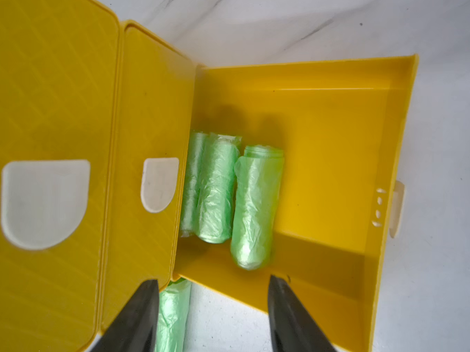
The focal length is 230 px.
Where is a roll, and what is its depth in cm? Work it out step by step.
Location: (258, 169)
Edges: (244, 268), (262, 145)
Size in pixels = √((262 − 244)² + (268 − 145)²) = 124 px
Real size ≈ 10.6 cm
Distance = focal length × real size / size in pixels = 230 × 10.6 / 124 = 19.7 cm
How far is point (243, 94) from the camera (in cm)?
25.5
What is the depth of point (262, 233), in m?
0.211
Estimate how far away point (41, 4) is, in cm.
9.6
